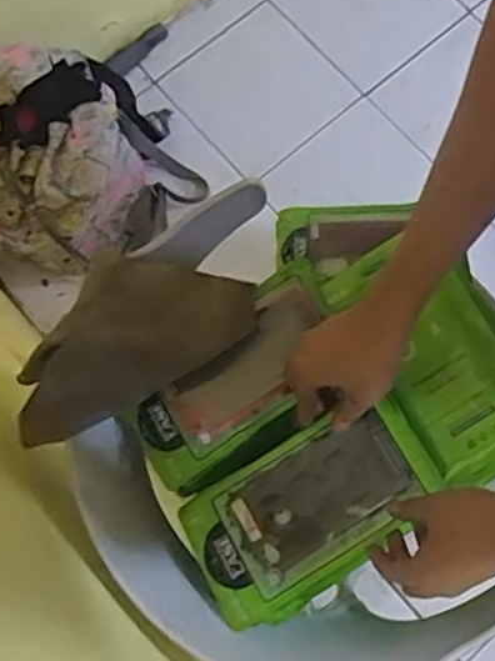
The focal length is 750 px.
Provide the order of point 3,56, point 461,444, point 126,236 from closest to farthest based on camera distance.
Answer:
point 461,444, point 3,56, point 126,236

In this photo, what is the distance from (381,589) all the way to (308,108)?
98.7 centimetres

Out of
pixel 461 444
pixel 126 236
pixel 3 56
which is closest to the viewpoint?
pixel 461 444

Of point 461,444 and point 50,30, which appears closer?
point 461,444

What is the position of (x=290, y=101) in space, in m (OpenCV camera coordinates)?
(0.087, -0.446, 1.465)

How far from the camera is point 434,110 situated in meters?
1.452

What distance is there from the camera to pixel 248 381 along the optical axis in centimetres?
67.0

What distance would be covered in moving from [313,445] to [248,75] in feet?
3.438

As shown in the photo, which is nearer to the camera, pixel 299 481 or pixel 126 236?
pixel 299 481

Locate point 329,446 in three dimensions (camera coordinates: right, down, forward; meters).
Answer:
(0.070, 0.098, 0.626)

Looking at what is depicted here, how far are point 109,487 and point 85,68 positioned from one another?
85.6cm

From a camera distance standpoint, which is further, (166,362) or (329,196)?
(329,196)

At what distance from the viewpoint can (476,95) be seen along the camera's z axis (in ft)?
1.379

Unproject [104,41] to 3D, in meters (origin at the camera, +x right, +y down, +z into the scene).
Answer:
(-0.261, -0.540, 1.455)

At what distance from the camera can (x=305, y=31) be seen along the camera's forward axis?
1.508 meters

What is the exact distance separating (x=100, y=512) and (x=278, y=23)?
1163 millimetres

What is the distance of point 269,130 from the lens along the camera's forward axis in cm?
145.4

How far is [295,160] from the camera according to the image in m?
1.445

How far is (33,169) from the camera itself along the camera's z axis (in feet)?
4.056

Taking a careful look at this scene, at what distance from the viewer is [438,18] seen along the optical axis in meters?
1.482

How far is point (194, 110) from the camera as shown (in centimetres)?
147.1

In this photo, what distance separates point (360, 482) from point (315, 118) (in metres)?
1.001

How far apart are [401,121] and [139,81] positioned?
0.512m
